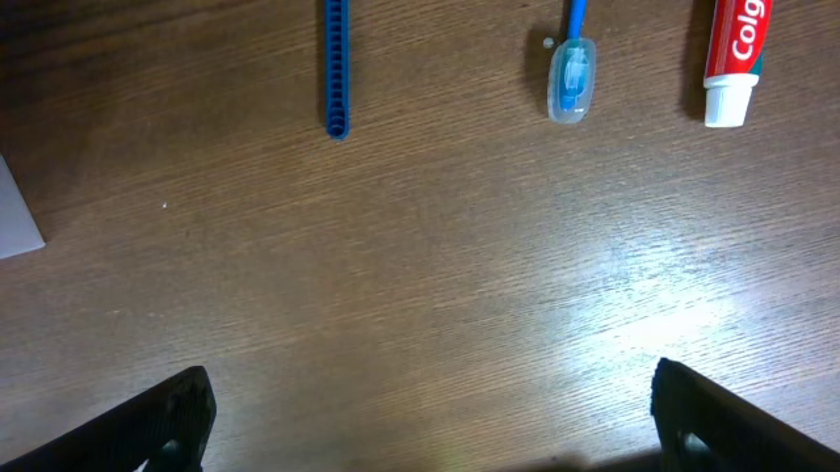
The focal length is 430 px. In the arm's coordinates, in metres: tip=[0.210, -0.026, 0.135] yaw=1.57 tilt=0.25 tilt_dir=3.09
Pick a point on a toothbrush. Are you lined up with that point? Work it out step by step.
Toothbrush: pixel (572, 60)
Going straight down, the gripper lands at: (414, 249)
Offset right in the picture ≈ 0.074 m
Offset up in the picture ≈ 0.096 m
Picture right, in the arm's axes = (cos(yaw), sin(yaw)) = (cos(1.57), sin(1.57)) = (0.001, 1.000)
Picture up, in the arm's axes = (-sin(yaw), cos(yaw)) = (-1.000, 0.001)
Move = offset right × picture right + offset up × picture up = 0.074 × (0.001, 1.000) + 0.096 × (-1.000, 0.001) = (-0.096, 0.074) m
New position = tip + move = (0.210, -0.026) + (-0.096, 0.074) = (0.114, 0.048) m
Length of the move = √((-0.096)² + 0.074²) = 0.121 m
Lined up (within 0.02 m)? 0.121 ≥ 0.02, so no
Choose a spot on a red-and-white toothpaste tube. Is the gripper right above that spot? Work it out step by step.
Red-and-white toothpaste tube: pixel (736, 79)
Going straight down, the gripper lands at: (414, 249)
Offset right in the picture ≈ 0.155 m
Offset up in the picture ≈ 0.089 m
Picture right, in the arm's axes = (cos(yaw), sin(yaw)) = (cos(1.57), sin(1.57)) = (0.001, 1.000)
Picture up, in the arm's axes = (-sin(yaw), cos(yaw)) = (-1.000, 0.001)
Move = offset right × picture right + offset up × picture up = 0.155 × (0.001, 1.000) + 0.089 × (-1.000, 0.001) = (-0.089, 0.155) m
New position = tip + move = (0.210, -0.026) + (-0.089, 0.155) = (0.121, 0.129) m
Length of the move = √((-0.089)² + 0.155²) = 0.179 m
Lined up (within 0.02 m)? 0.179 ≥ 0.02, so no
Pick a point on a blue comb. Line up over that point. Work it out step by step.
Blue comb: pixel (336, 21)
Going straight down, the gripper lands at: (414, 249)
Offset right in the picture ≈ -0.038 m
Offset up in the picture ≈ 0.117 m
Picture right, in the arm's axes = (cos(yaw), sin(yaw)) = (cos(1.57), sin(1.57)) = (0.001, 1.000)
Picture up, in the arm's axes = (-sin(yaw), cos(yaw)) = (-1.000, 0.001)
Move = offset right × picture right + offset up × picture up = -0.038 × (0.001, 1.000) + 0.117 × (-1.000, 0.001) = (-0.117, -0.038) m
New position = tip + move = (0.210, -0.026) + (-0.117, -0.038) = (0.093, -0.064) m
Length of the move = √((-0.117)² + (-0.038)²) = 0.123 m
Lined up before the move (within 0.02 m)? 0.123 ≥ 0.02, so no
